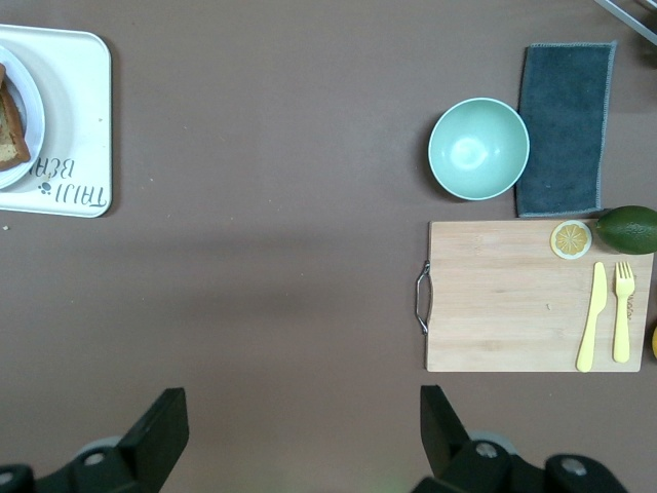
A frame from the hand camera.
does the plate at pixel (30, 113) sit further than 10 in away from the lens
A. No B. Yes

B

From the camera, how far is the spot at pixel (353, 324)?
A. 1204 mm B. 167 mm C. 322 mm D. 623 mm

D

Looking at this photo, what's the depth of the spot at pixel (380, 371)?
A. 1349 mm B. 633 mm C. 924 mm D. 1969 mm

B

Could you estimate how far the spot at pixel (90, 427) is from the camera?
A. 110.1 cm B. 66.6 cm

B

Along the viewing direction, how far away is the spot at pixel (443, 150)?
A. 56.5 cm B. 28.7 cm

A

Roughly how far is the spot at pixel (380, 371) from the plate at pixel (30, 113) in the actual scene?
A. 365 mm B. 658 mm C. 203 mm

B

